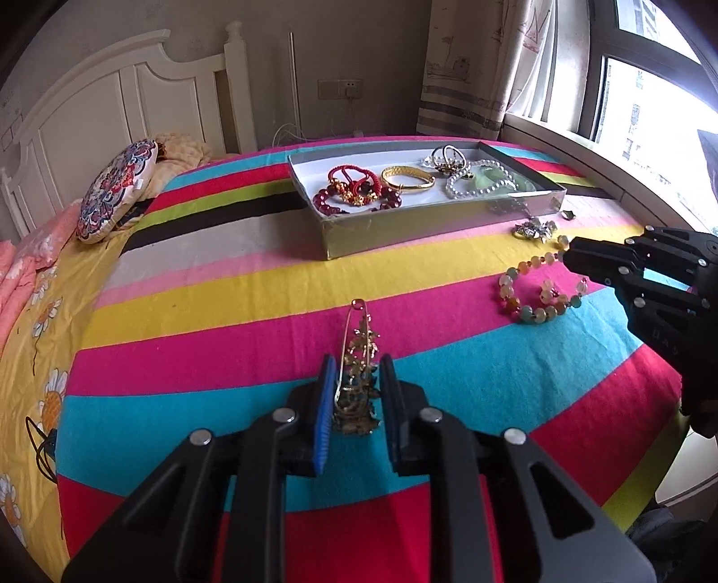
In terms of depth, which comes first from the camera: the spot at pixel [360, 463] or the spot at pixel [396, 336]?
The spot at pixel [360, 463] is the nearer one.
In terms of depth, which comes first from the camera: the spot at pixel [429, 146] or the spot at pixel [396, 485]?
The spot at pixel [396, 485] is the nearer one.
In terms of depth, which comes first from the camera: the spot at pixel [486, 347] or the spot at pixel [203, 177]?
The spot at pixel [486, 347] is the nearer one.
What is the depth value of the spot at pixel [407, 338]?
The depth is 151 mm.
What distance separates the spot at pixel [203, 177] from the spot at pixel [360, 463]?
It comes to 426 mm.
Report the point-to-point distance between the spot at pixel [407, 338] and the spot at pixel [486, 347].
Just about 47 mm.
